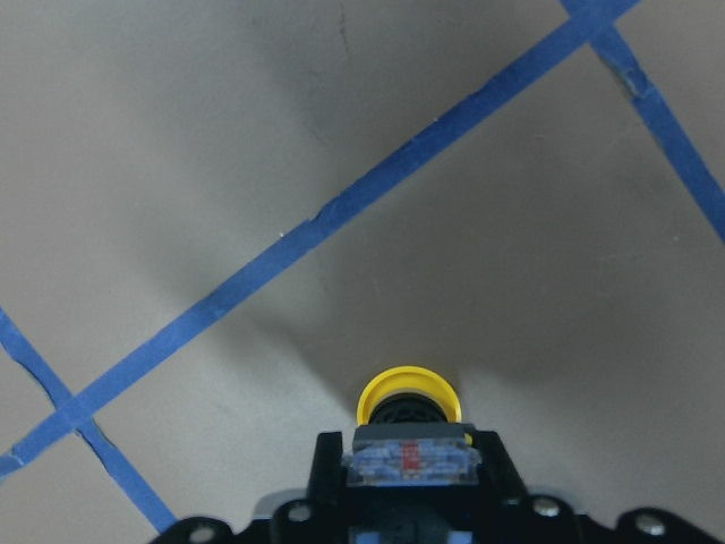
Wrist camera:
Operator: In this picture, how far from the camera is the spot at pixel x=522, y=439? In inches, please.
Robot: Around 8.0in
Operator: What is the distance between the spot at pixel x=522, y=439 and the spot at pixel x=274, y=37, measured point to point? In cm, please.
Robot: Around 17.6cm
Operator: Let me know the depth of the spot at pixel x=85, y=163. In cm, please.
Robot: Around 19.4cm
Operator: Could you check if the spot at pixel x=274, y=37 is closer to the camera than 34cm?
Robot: Yes
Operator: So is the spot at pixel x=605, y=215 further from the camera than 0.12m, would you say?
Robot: Yes
